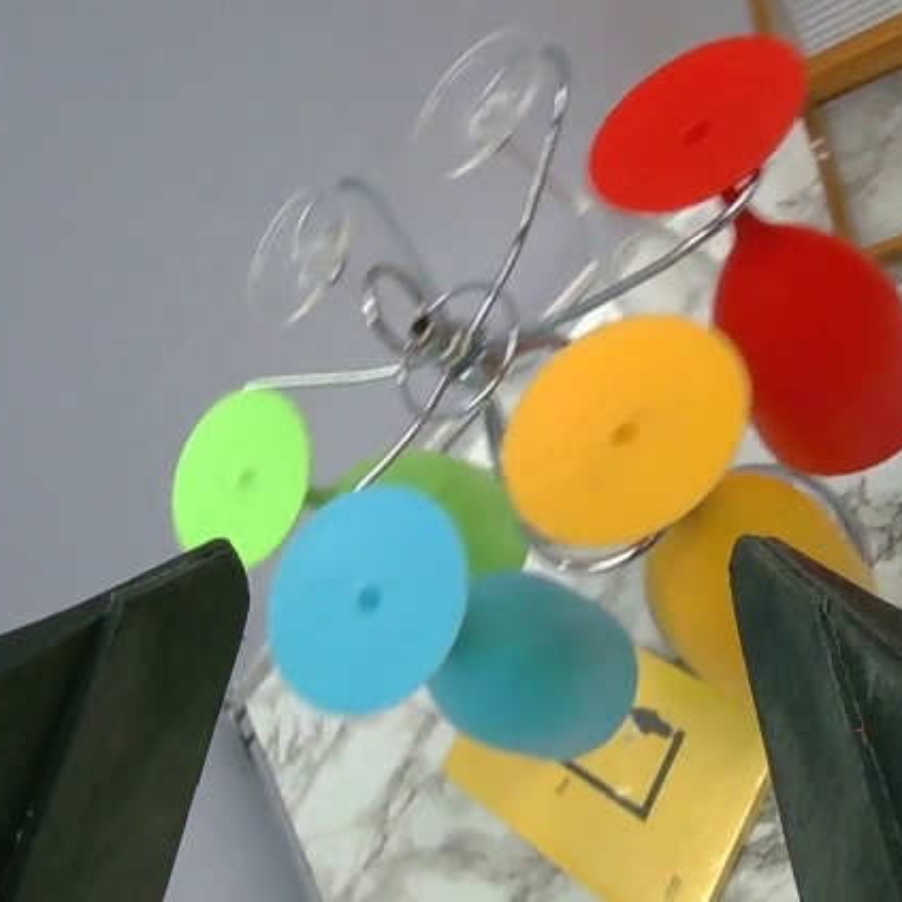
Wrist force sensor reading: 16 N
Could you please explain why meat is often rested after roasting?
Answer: Resting helps the meat keep more of its juices when it is sliced.
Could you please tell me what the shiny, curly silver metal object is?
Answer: A stand for stemmed glasses
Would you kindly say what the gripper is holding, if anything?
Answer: The gripper does not appear to be holding anything.
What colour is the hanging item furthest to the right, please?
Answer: Red
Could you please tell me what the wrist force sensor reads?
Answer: 16 N
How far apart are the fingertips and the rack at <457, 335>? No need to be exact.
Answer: 17 cm.
